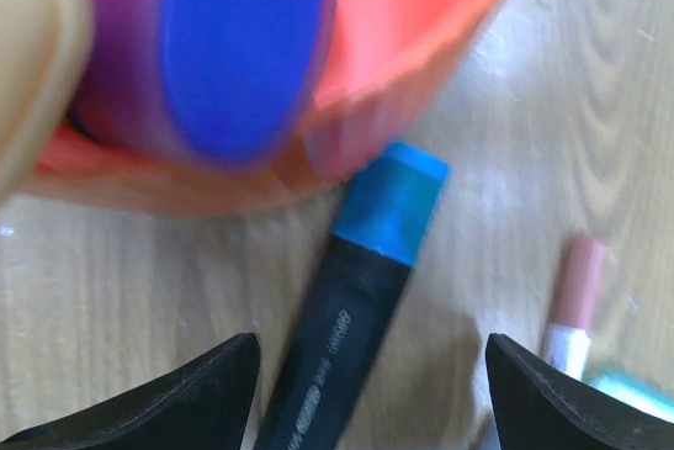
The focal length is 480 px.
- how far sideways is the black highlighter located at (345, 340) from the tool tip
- Something like 7 millimetres left.
